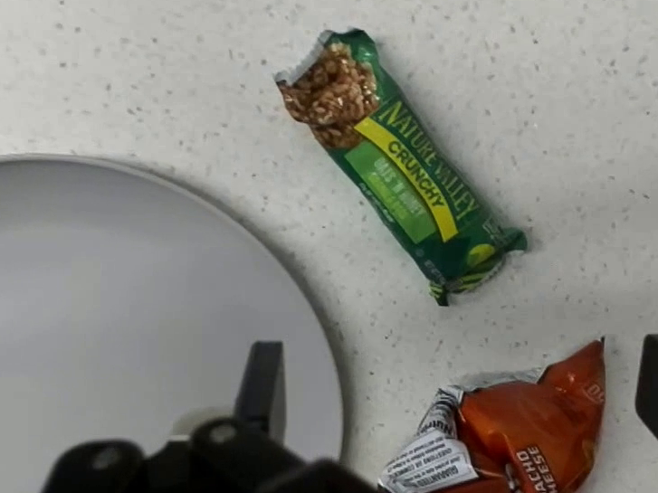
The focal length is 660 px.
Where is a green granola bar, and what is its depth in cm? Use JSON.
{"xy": [346, 99], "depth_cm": 27.8}
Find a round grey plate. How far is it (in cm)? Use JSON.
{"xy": [40, 303], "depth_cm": 31.9}
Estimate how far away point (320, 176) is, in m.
0.31
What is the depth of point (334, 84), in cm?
28.0
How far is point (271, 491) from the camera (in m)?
0.09
